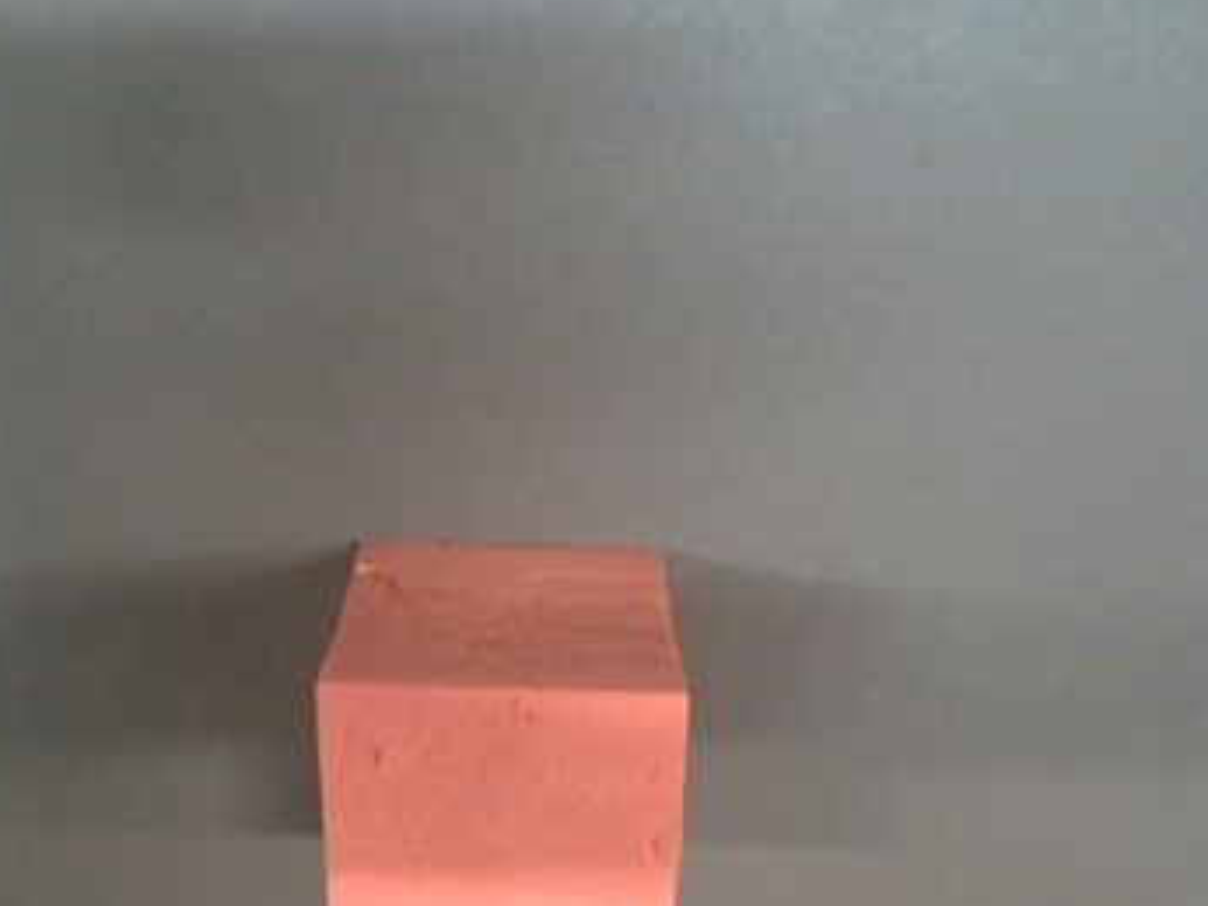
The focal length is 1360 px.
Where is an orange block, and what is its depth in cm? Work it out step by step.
Position in the image: (502, 680)
Edges: (321, 760), (685, 773)
Size in the image = √((685 - 321)² + (773 - 760)²) = 364 px
Physical size ≈ 6.0 cm
Depth = focal length · physical size / size in the image = 1360 · 6.0 / 364 = 22.4 cm
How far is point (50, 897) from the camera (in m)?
0.320
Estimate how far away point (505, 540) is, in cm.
27.9
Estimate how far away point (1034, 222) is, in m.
0.249
